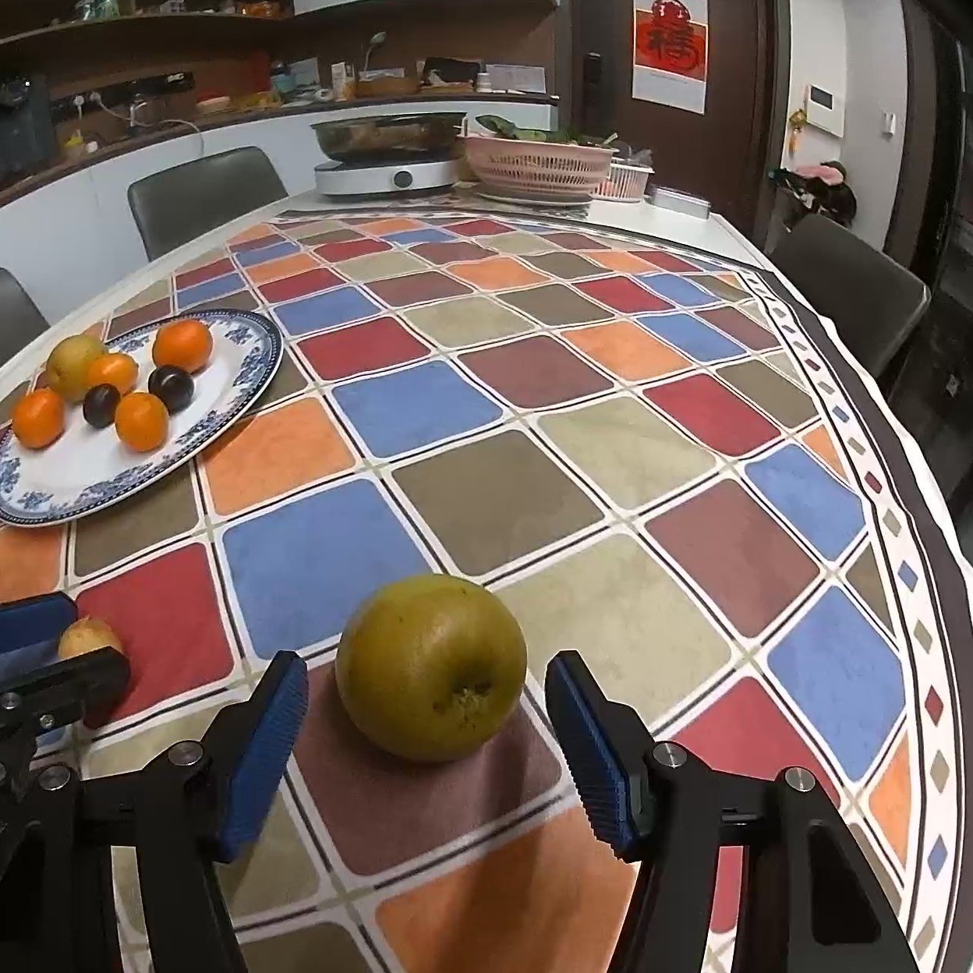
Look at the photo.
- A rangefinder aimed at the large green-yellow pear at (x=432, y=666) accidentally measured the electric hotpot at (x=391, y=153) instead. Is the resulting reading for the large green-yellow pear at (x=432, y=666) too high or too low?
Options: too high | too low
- too high
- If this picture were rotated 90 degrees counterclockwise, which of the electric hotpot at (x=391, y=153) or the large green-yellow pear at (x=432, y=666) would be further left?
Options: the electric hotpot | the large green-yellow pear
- the electric hotpot
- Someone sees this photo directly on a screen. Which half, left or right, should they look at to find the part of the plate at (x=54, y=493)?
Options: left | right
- left
